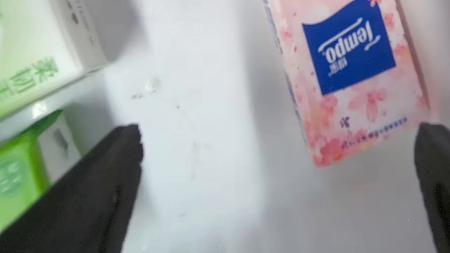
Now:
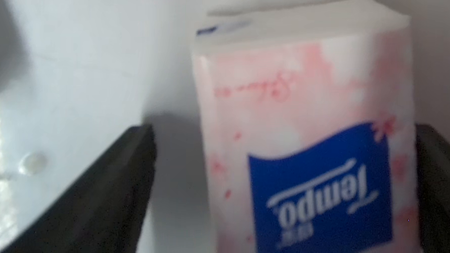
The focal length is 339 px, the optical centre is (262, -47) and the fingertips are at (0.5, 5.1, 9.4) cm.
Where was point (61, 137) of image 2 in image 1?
[167, 67]
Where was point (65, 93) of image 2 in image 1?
[169, 39]
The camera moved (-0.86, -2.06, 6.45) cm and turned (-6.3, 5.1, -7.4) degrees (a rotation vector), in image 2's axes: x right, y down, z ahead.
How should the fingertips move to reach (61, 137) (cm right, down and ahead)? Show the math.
In image 1: (167, 67)
Lens distortion: small
Without the rotation = (167, 67) rotated by (6.3, -5.1, 7.4) degrees = (125, 15)
Shift in y = 15 − 137 = -122 px
Pixels from centre = 15 − (-47) = 62 px
Depth = (focal length × move down − pixels from centre × move ahead) / shift = (339 × (-2.06) − 62 × 6.45) / (-122) = (-698.34 − 399.9) / (-122) = -1098.24 / (-122) = 9.0 cm
Right of the camera ≈ -5.4 cm
Down from the camera ≈ 4.6 cm
Offset = (right, down, depth) − fingertips = (-5.4, 4.6, 9.0) − (0.5, 5.1, 9.4) = (-5.9, -0.5, -0.4) cm
Is that point where the fingertips would close? no
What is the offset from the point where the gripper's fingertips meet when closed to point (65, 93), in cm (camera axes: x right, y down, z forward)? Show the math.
In image 1: (169, 39)
Lens distortion: small
Without the rotation = (169, 39) rotated by (6.3, -5.1, 7.4) degrees = (130, -12)
Shift in y = -12 − 93 = -105 px
Pixels from centre = -12 − (-47) = 35 px
Depth = (focal length × move down − pixels from centre × move ahead) / shift = (339 × (-2.06) − 35 × 6.45) / (-105) = (-698.34 − 225.75) / (-105) = -924.09 / (-105) = 8.8 cm
Right of the camera ≈ -5.2 cm
Down from the camera ≈ 3.4 cm
Offset = (right, down, depth) − fingertips = (-5.2, 3.4, 8.8) − (0.5, 5.1, 9.4) = (-5.7, -1.7, -0.6) cm
Is that point where the fingertips would close? no
